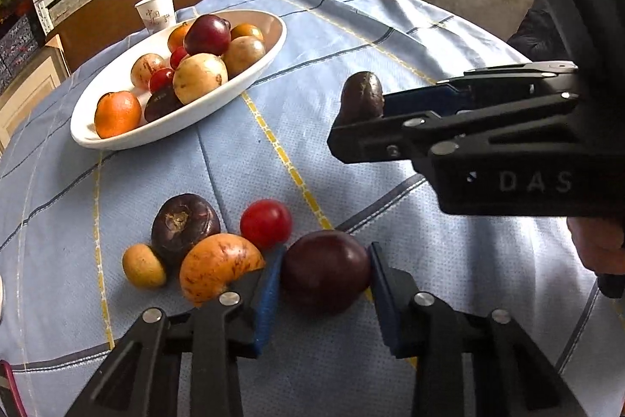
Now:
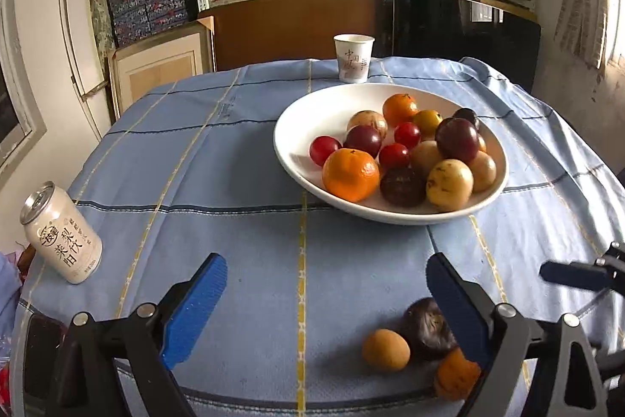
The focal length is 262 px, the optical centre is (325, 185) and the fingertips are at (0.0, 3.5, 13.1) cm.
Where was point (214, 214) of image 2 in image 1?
[50, 205]
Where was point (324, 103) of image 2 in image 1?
[121, 67]
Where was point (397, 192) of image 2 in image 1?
[155, 110]
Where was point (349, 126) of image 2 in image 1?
[133, 76]
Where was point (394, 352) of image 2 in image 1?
[136, 265]
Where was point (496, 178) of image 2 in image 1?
[263, 55]
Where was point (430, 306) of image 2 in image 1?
[172, 207]
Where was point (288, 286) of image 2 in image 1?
[89, 237]
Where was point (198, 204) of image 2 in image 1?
[41, 203]
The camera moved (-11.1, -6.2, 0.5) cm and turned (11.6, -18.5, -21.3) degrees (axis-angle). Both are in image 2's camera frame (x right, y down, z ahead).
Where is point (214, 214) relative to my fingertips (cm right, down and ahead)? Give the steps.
Same point in image 1: (50, 205)
Lens distortion: too large to triangulate
Estimated depth ≈ 23.2 cm
Right of the camera ≈ -10.5 cm
Down from the camera ≈ 2.7 cm
Offset = (right, down, depth) - fingertips = (-10.5, 2.7, 23.2) - (0.0, 3.5, 13.1) = (-10.5, -0.8, 10.1) cm
Would closing now pinch that exact spot? no
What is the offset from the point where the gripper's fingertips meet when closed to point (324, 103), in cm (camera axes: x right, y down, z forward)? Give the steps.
Same point in image 1: (121, 67)
Lens distortion: too large to triangulate
Estimated depth ≈ 33.3 cm
Right of the camera ≈ -0.3 cm
Down from the camera ≈ -10.8 cm
Offset = (right, down, depth) - fingertips = (-0.3, -10.8, 33.3) - (0.0, 3.5, 13.1) = (-0.3, -14.3, 20.2) cm
Would closing now pinch that exact spot? no
